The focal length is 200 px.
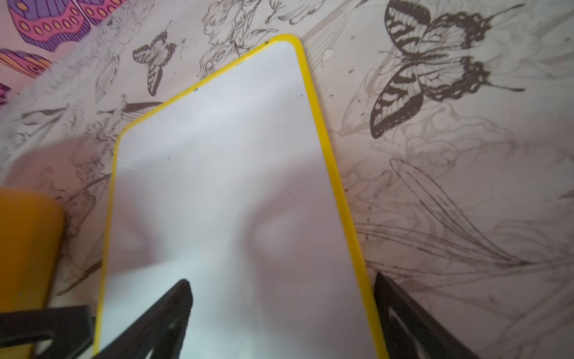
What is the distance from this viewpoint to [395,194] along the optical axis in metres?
0.105

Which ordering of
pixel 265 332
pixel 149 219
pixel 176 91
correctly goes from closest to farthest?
pixel 265 332
pixel 149 219
pixel 176 91

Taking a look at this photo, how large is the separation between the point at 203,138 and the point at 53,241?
19.8cm

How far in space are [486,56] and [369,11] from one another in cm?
7.4

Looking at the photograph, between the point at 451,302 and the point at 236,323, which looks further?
the point at 236,323

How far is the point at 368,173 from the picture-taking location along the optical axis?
0.113 meters

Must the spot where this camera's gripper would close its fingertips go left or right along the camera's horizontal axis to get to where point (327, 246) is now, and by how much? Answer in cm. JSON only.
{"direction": "right", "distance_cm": 2.5}

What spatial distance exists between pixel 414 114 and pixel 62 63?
548 millimetres

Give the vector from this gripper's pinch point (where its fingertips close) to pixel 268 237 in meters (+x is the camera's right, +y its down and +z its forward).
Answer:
(-0.009, -0.014, 0.032)

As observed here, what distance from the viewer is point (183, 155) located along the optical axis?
0.175 meters

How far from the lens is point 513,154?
0.091 m

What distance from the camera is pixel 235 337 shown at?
120 mm

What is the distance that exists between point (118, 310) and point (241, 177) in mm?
145

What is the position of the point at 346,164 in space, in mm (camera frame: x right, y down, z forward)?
(38, -7, 119)

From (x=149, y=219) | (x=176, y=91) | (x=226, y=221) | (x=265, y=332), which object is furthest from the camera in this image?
(x=176, y=91)

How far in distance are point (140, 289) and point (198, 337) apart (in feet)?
0.214

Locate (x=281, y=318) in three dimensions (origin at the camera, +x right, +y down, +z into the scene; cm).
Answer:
(0.0, 7.4, 11.3)

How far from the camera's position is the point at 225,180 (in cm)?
15.1

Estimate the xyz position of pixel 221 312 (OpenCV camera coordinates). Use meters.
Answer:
(-0.038, 0.080, 0.127)

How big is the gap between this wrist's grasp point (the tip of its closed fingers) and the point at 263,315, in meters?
0.035

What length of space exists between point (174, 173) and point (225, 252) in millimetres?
84

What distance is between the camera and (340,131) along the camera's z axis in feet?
0.410

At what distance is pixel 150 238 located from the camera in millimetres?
167

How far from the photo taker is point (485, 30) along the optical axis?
0.107 meters

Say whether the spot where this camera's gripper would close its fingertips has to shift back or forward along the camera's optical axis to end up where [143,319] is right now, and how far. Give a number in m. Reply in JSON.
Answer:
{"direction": "back", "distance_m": 0.025}

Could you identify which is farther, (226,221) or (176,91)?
(176,91)

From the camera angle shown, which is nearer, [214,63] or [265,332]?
[265,332]
